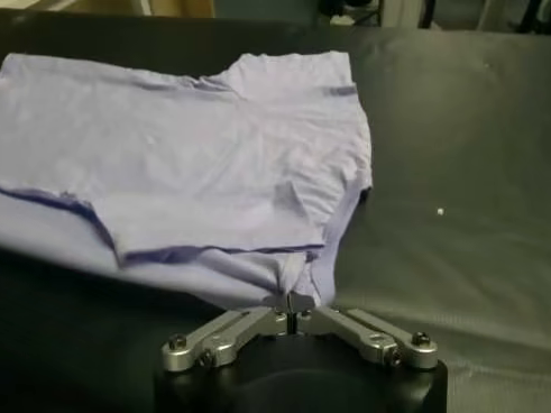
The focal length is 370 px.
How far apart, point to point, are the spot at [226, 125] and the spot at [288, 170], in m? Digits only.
0.099
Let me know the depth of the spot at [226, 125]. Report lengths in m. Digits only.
0.399
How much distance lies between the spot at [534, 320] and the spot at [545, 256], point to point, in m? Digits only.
0.060
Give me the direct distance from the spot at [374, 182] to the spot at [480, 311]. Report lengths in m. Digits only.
0.143
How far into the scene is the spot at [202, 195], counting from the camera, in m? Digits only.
0.333
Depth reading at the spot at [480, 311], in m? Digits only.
0.255
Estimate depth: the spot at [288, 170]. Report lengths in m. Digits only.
0.347
